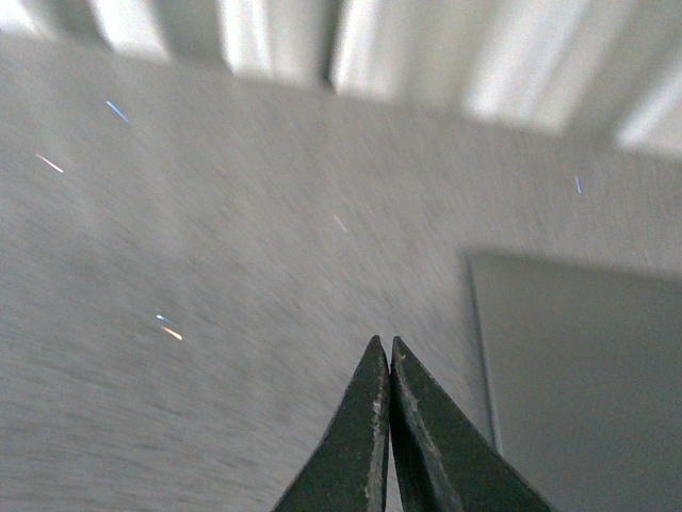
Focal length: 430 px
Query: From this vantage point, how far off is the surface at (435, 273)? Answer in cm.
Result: Somewhere near 33.4 cm.
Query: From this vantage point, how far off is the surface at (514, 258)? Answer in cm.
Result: Somewhere near 35.0 cm.
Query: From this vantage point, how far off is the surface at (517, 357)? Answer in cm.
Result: Somewhere near 28.8 cm.
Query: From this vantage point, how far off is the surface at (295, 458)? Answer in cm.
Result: Somewhere near 23.6 cm.
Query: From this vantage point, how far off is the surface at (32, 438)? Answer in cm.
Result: Somewhere near 22.4 cm.
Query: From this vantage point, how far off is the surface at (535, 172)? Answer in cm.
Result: Somewhere near 44.4 cm.
